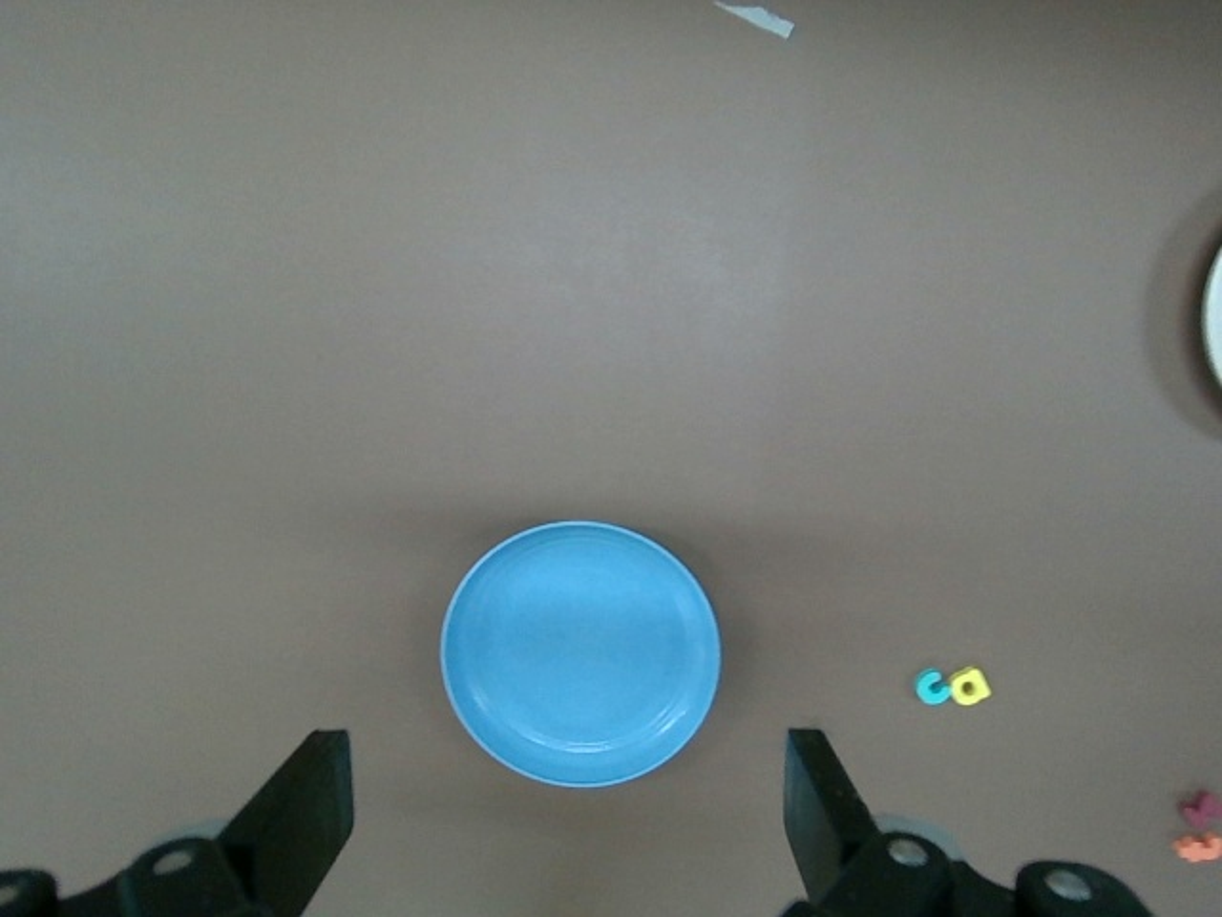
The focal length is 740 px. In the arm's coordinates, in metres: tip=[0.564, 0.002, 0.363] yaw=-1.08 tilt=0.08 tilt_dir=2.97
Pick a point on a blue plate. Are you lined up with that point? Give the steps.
Blue plate: at (581, 652)
Going straight down, the gripper lands at: (628, 474)
Error right in the image ≈ -0.038 m
Error up in the image ≈ -0.130 m
Image right, in the arm's axes = (cos(yaw), sin(yaw)) = (cos(-1.08), sin(-1.08)) = (0.471, -0.882)
Image up, in the arm's axes = (-sin(yaw), cos(yaw)) = (0.882, 0.471)
Move = error right × image right + error up × image up = -0.038 × (0.471, -0.882) + (-0.130) × (0.882, 0.471) = (-0.133, -0.028) m
Target = tip + move = (0.564, 0.002) + (-0.133, -0.028) = (0.431, -0.026) m
Distance to move = √((-0.133)² + (-0.028)²) = 0.136 m
Lined up (within 0.02 m)? 0.136 ≥ 0.02, so no
